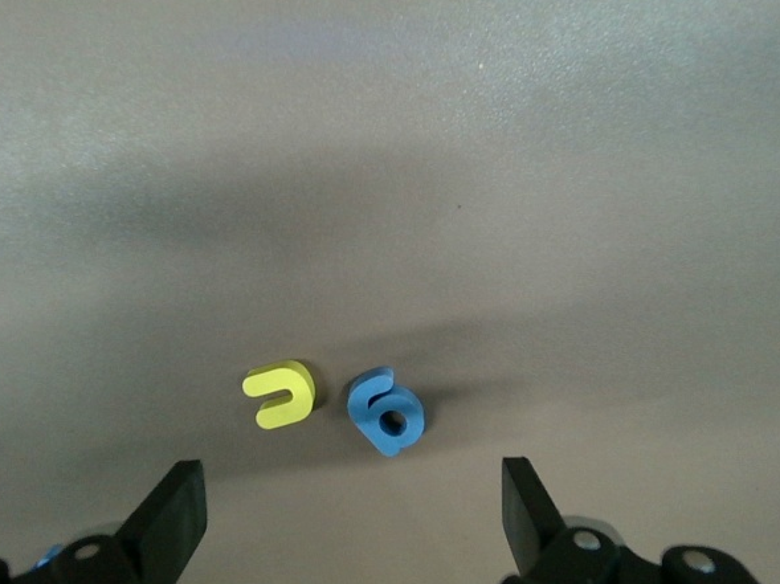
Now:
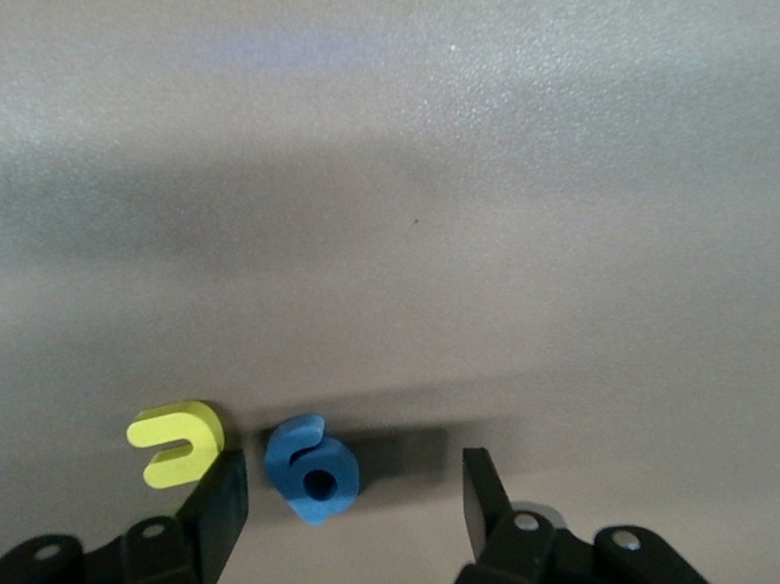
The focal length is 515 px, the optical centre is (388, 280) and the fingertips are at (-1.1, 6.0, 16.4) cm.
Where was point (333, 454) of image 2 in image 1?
[403, 398]
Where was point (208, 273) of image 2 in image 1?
[297, 258]
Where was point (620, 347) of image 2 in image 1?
[637, 300]
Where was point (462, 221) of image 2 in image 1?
[497, 204]
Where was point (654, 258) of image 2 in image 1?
[661, 224]
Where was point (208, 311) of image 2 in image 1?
[298, 288]
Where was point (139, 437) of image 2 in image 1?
[252, 389]
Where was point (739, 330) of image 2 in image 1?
[742, 281]
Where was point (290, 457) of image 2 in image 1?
[368, 401]
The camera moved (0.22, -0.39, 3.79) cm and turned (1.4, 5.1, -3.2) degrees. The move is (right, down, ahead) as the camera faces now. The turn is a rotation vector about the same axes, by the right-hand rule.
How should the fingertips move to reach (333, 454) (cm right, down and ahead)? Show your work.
In image 1: (403, 398)
Lens distortion: small
Corrected for the turn = (403, 398) rotated by (-1.4, -5.1, 3.2) degrees = (350, 411)
Disparity in y = 411 - 454 = -43 px
Pixels from centre = 411 - 280 = 131 px
Depth = (focal length * move down - pixels from centre * move ahead) / disparity = (515 * (-0.39) - 131 * 3.79) / (-43) = (-200.85 - 496.49) / (-43) = -697.34 / (-43) = 16.2 cm
Right of the camera = (x - centre x) * depth / focal length = (333 - 388) * 16.2 / 515 = -1.7 cm
Down from the camera = (y - centre y) * depth / focal length = (454 - 280) * 16.2 / 515 = 5.5 cm
From the fingertips = (right, down, depth) - fingertips = (-1.7, 5.5, 16.2) - (-1.1, 6.0, 16.4) = (-0.6, -0.5, -0.2) cm
Is that point where the fingertips would close? yes
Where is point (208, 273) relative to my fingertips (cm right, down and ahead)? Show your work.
In image 1: (297, 258)
Lens distortion: small
Corrected for the turn = (297, 258) rotated by (-1.4, -5.1, 3.2) degrees = (250, 264)
Disparity in x = 250 - 208 = 42 px
Pixels from centre = 250 - 388 = -138 px
Depth = (focal length * move right - pixels from centre * move ahead) / disparity = (515 * 0.22 - (-138) * 3.79) / 42 = (113.3 - (-523.02)) / 42 = 636.32 / 42 = 15.2 cm
Right of the camera = (x - centre x) * depth / focal length = (208 - 388) * 15.2 / 515 = -5.3 cm
Down from the camera = (y - centre y) * depth / focal length = (273 - 280) * 15.2 / 515 = -0.2 cm
From the fingertips = (right, down, depth) - fingertips = (-5.3, -0.2, 15.2) - (-1.1, 6.0, 16.4) = (-4.2, -6.2, -1.2) cm
Is that point where the fingertips would close? no
